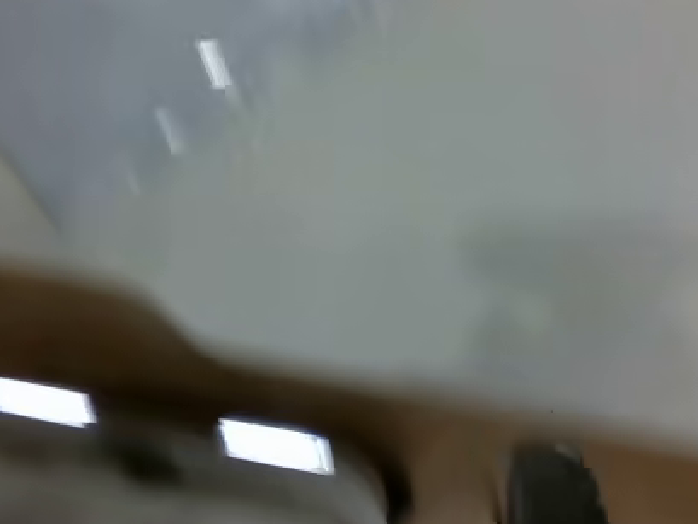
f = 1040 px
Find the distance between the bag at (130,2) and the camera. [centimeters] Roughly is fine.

50

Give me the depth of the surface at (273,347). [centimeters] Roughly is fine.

51

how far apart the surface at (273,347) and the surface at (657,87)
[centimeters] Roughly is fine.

22

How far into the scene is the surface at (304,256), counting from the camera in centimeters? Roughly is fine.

50

